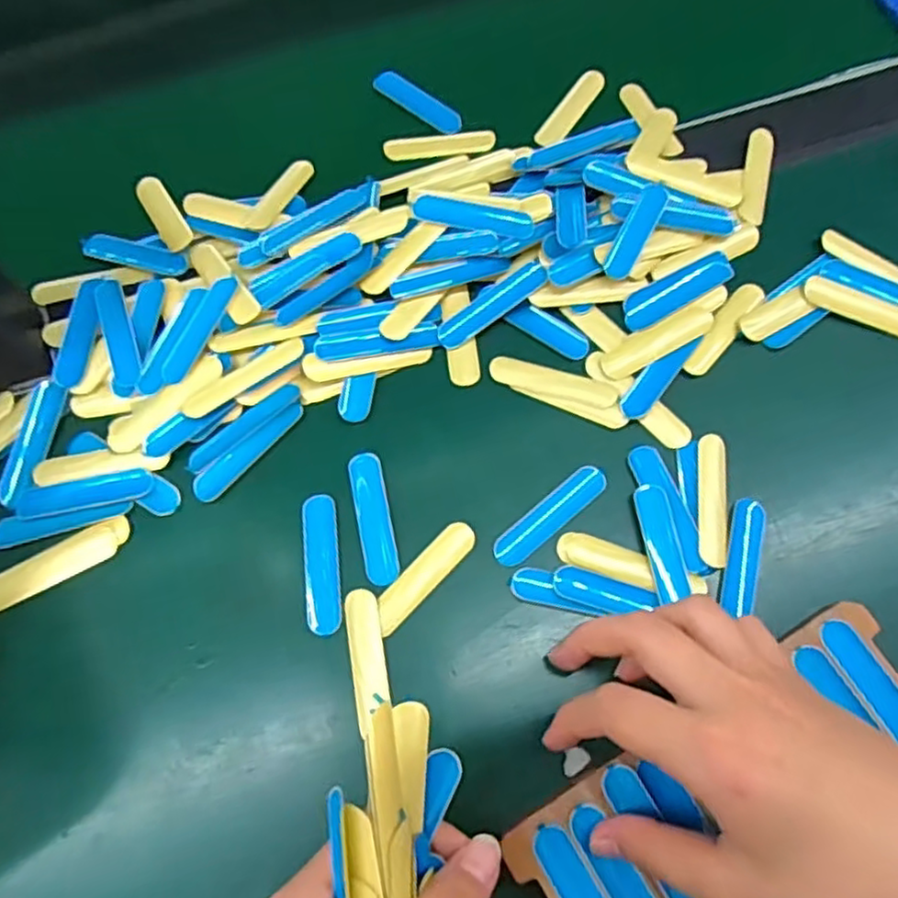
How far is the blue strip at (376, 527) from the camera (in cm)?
31.5
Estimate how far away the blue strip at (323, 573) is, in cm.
30.8
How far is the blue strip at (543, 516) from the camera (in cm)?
31.5
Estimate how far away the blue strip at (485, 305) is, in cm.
34.6
